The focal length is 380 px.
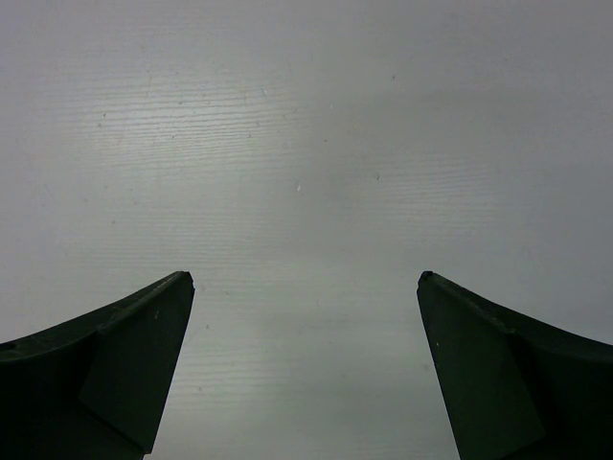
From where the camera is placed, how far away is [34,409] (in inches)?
2.56

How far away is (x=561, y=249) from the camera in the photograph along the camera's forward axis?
0.806 feet

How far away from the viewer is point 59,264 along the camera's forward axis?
10.14 inches

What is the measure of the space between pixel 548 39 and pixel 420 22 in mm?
86

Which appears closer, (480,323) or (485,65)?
(480,323)

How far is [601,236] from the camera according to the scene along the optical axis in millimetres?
245

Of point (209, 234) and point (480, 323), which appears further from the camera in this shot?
point (209, 234)

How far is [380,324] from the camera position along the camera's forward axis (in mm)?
249

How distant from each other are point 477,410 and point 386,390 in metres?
0.164

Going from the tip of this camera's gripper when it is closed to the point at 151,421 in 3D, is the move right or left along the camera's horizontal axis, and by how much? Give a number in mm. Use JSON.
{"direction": "left", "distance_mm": 45}

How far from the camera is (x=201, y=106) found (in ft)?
0.838

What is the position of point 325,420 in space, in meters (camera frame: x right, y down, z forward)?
(0.015, 0.128, 0.250)

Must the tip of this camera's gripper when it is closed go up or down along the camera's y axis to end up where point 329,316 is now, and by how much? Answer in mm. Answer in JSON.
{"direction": "down", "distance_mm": 38}

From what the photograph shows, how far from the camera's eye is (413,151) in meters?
0.250

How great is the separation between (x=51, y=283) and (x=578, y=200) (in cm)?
36.0

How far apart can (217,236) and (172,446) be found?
5.73 inches

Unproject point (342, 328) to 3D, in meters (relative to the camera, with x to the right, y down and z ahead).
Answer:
(0.026, 0.066, 0.250)

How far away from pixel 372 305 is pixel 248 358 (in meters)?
0.090

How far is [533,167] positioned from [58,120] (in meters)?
0.324

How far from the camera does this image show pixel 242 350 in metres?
0.252

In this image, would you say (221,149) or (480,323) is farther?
(221,149)

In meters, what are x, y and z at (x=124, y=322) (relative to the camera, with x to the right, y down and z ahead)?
(-0.045, 0.024, 0.095)

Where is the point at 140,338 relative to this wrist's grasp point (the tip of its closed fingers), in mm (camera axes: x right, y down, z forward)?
(-45, 10, -45)

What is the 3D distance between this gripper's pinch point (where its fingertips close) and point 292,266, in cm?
10.3

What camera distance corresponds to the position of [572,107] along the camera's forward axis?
0.809ft
